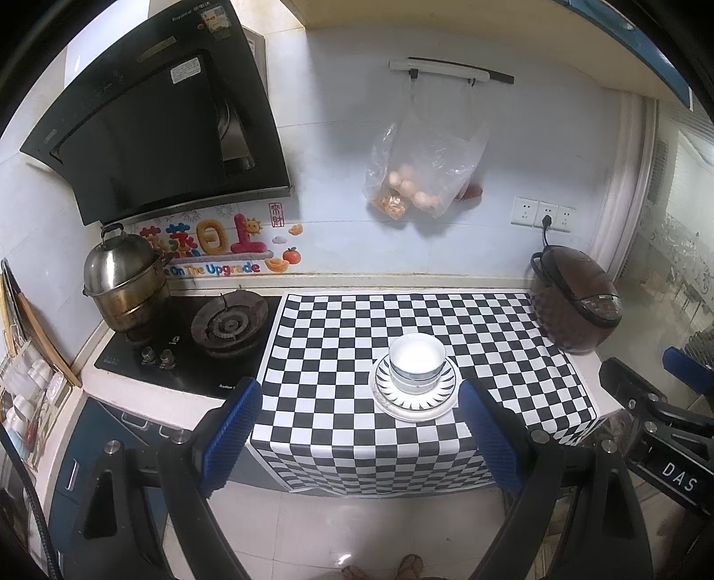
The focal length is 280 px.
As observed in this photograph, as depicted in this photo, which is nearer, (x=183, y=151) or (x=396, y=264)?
(x=183, y=151)

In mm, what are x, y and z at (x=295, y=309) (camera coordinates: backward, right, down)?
(-889, -214, 25)

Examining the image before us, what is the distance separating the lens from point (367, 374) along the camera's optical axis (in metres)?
0.683

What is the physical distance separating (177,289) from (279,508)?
112.5cm

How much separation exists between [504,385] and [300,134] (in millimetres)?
886

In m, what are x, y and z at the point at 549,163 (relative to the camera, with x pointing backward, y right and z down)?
(-0.647, 0.614, -0.451)

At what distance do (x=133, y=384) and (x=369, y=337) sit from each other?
0.785m

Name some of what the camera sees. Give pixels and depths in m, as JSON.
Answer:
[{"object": "white plate", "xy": [414, 403], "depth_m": 0.575}]

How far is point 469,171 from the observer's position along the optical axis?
0.620 meters

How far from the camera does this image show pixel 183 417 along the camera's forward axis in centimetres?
56.1

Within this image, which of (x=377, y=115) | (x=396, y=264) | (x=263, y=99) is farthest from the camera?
(x=396, y=264)

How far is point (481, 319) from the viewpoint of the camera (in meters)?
0.827

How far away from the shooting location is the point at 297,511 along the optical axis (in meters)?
1.001

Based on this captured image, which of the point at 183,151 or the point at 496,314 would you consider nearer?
the point at 183,151

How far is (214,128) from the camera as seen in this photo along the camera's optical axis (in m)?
0.432

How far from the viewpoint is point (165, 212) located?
792mm

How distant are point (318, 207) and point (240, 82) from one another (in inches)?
18.27

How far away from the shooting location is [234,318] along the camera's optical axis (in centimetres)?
81.7
